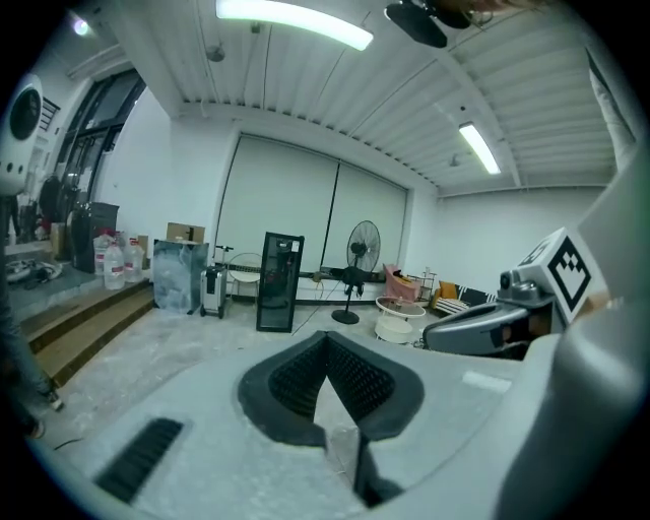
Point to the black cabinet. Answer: column 279, row 281
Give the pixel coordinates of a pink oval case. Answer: Not visible.
